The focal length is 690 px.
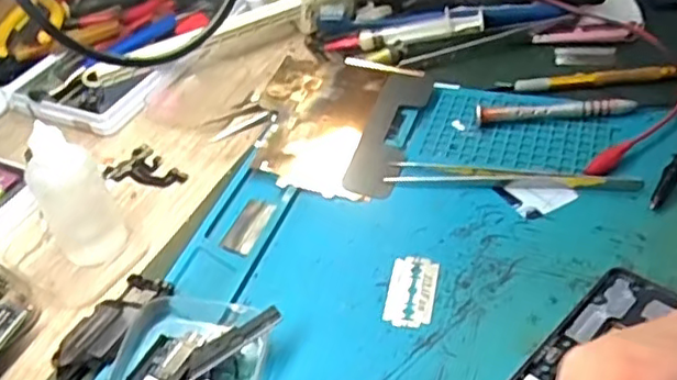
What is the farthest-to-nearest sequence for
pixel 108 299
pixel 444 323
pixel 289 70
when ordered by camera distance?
pixel 289 70
pixel 108 299
pixel 444 323

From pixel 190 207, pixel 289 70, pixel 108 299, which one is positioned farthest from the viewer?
pixel 289 70

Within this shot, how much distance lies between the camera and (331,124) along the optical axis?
0.418 metres

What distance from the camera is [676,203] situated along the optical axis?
1.148ft

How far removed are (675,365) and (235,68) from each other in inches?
14.81

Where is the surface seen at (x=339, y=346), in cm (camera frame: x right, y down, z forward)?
(0.0, 7.2, 31.6)

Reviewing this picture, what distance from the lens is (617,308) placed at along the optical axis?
304 mm

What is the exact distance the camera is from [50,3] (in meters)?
0.532

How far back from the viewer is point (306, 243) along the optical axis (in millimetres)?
362

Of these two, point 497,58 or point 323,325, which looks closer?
point 323,325

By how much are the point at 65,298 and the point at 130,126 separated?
14.4 centimetres

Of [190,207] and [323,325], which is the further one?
[190,207]

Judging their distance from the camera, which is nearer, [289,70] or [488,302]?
[488,302]

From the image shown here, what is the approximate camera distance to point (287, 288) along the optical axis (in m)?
0.340

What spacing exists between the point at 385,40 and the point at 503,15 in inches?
3.40

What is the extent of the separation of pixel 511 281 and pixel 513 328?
2.6 cm

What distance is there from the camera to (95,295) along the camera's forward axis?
14.13 inches

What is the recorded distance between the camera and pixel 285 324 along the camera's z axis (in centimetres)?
32.4

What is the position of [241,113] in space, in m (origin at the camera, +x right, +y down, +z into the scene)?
(-0.063, -0.049, 0.445)

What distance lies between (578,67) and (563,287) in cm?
19.0

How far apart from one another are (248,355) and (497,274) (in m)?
0.124

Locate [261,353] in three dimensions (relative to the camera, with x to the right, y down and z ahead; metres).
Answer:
(-0.035, 0.074, 0.314)

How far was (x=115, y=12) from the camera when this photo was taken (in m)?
0.551
